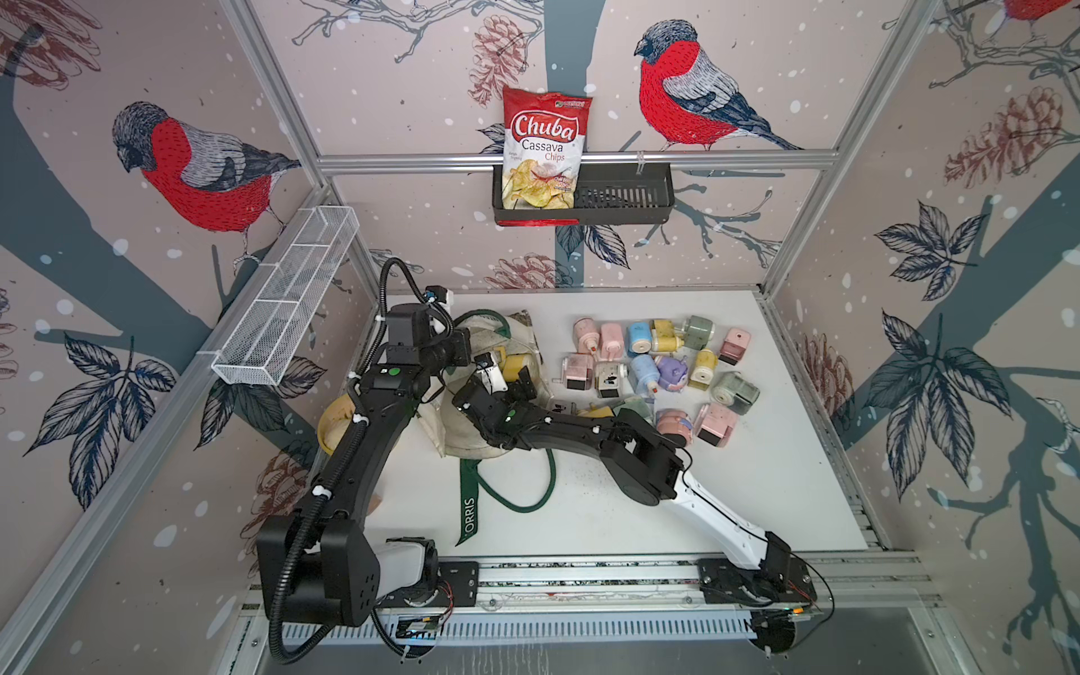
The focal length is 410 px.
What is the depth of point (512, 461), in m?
0.90
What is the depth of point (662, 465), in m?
0.62
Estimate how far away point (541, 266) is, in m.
1.23
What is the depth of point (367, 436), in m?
0.49
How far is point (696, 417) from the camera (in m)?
0.95
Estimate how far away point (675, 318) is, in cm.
117.7
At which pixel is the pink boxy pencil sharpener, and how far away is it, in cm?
(717, 424), 89.8 cm
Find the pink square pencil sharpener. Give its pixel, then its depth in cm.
(734, 344), 103.4 cm
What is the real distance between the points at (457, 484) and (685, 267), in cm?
86.5
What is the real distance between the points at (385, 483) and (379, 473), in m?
0.44
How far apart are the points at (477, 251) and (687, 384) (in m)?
0.68
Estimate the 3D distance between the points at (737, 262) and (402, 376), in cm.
102.6
